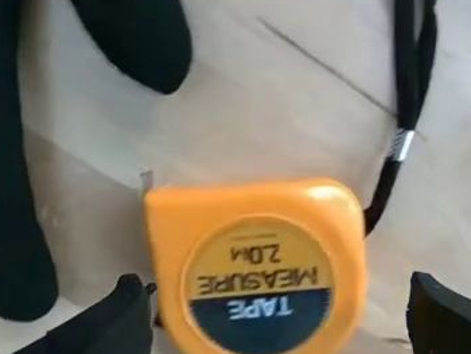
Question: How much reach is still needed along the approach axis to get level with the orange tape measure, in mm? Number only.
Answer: 16

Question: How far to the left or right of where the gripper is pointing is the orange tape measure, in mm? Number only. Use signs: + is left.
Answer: 7

